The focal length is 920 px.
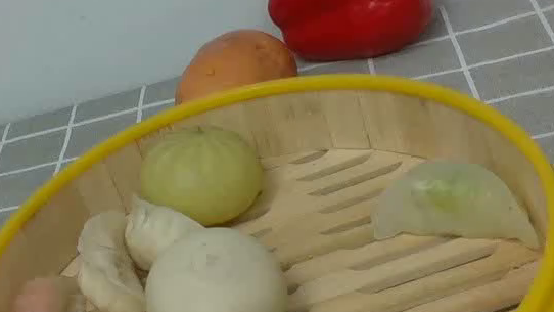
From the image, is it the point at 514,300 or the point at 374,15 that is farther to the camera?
the point at 374,15

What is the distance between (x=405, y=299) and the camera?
1.079 ft

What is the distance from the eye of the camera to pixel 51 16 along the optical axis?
56.0cm

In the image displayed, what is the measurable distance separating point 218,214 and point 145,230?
1.27 inches

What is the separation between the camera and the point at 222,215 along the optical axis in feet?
1.25

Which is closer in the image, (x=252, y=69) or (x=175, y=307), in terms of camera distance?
(x=175, y=307)

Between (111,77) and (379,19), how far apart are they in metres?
0.18

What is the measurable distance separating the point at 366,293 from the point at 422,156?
78mm

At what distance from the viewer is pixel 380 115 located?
0.40 meters

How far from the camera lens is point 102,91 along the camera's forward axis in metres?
0.59

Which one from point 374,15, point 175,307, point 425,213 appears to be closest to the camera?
point 175,307

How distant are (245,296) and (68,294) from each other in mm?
100

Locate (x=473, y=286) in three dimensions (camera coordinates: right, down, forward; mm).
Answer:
(67, 45, 327)

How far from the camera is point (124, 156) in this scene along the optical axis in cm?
40.5

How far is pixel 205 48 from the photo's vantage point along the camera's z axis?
47.8cm

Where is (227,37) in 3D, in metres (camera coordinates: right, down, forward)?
(-0.026, -0.062, 0.481)

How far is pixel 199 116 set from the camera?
413 mm

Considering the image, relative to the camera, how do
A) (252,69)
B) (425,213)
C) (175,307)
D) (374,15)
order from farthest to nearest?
(374,15)
(252,69)
(425,213)
(175,307)

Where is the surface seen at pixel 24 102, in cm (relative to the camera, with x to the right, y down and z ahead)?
(-16.6, -3.5, 59.2)

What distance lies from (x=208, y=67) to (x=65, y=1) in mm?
143

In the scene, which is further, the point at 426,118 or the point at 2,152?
the point at 2,152

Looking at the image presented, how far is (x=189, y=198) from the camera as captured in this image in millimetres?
374
